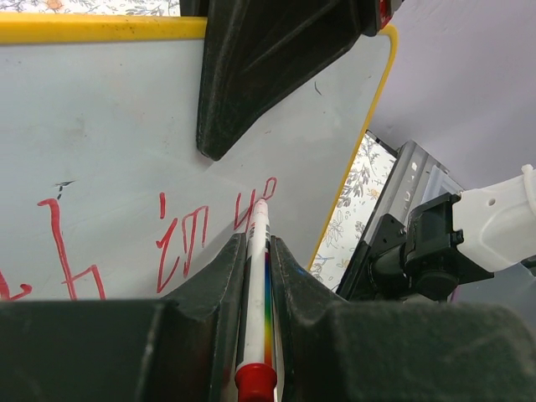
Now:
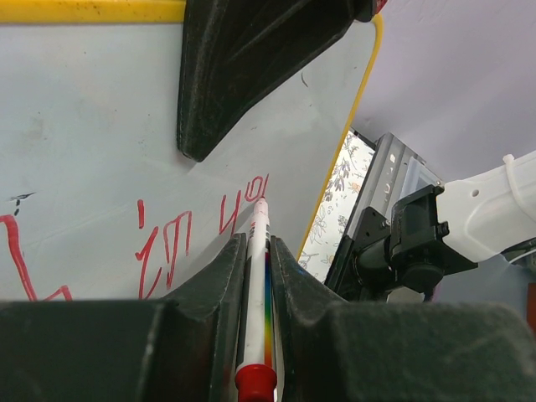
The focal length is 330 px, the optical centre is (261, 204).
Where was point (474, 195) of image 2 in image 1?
[490, 204]
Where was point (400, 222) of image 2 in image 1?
[416, 229]
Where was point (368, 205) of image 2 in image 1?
[387, 212]
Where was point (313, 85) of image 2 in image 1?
[327, 94]
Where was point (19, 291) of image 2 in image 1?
[57, 267]
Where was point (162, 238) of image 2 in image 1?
[181, 229]
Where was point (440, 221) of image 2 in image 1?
[455, 229]
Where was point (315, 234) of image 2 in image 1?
[331, 239]
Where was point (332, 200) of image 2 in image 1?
[350, 206]
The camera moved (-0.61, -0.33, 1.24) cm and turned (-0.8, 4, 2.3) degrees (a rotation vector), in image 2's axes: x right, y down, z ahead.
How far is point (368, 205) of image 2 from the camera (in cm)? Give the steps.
Same point in image 1: (387, 212)
Lens distortion: small
Corrected for the turn = (387, 212) rotated by (0.8, -4, -2.3) degrees = (361, 203)
Shift in x = 361 − 368 = -7 px, too small to triangulate
Depth by eye ≈ 49.5 cm
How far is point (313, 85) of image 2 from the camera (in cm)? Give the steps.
Same point in image 1: (327, 94)
Lens distortion: small
Corrected for the turn = (327, 94) rotated by (0.8, -4, -2.3) degrees = (299, 88)
Shift in x = 299 − 313 = -14 px
Pixels from centre = 299 − 261 = 38 px
Depth = (focal length × move right − pixels from centre × move ahead) ÷ shift = (330 × (-0.61) − 38 × 1.24) ÷ (-14) = (-201.3 − 47.12) ÷ (-14) = -248.42 ÷ (-14) = 17.7 cm
